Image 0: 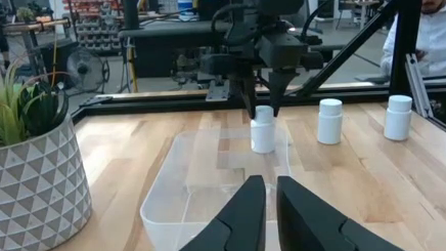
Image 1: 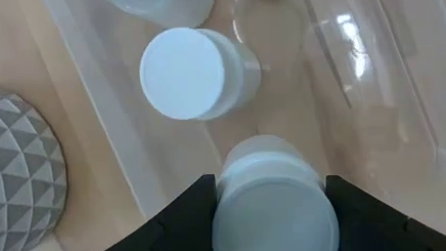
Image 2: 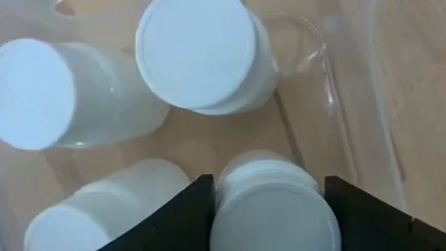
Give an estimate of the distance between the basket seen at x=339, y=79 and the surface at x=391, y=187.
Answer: 5.8 centimetres
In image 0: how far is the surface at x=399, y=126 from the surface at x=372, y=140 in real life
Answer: 5.1 centimetres
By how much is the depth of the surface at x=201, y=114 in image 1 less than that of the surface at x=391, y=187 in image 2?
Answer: 2.8 centimetres
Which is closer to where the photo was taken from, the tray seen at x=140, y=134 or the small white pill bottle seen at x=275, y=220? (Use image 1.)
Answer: the small white pill bottle
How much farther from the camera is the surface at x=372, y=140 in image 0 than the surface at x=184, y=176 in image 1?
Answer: 35.0 centimetres
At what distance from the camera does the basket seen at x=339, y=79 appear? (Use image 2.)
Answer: 15.6 centimetres
